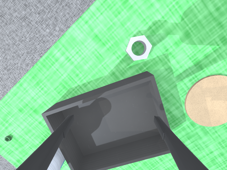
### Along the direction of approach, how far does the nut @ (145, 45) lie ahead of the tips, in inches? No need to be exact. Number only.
2

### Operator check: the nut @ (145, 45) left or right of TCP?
right

